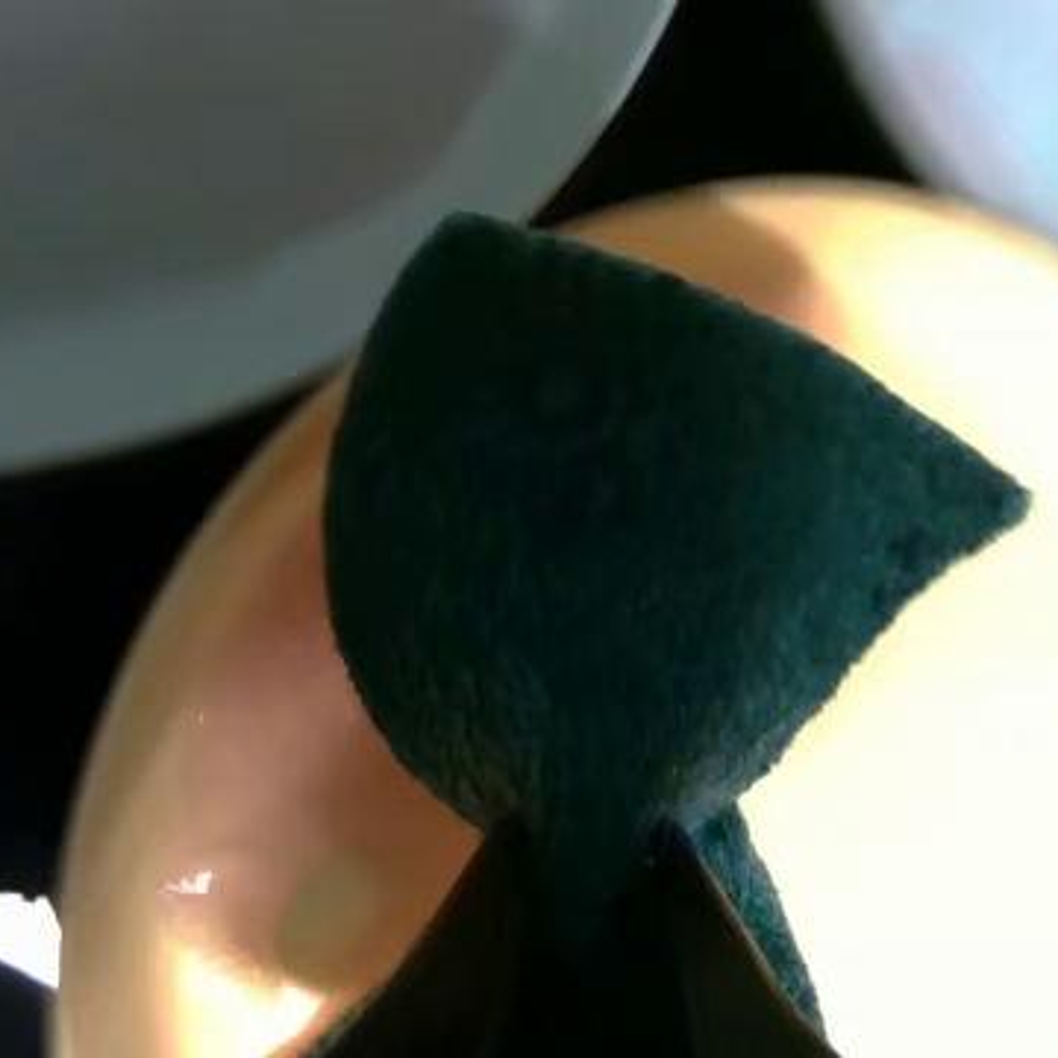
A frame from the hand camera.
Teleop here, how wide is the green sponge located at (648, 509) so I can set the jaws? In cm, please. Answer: ~5.6 centimeters
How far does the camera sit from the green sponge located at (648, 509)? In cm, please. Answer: ~8.5 centimeters
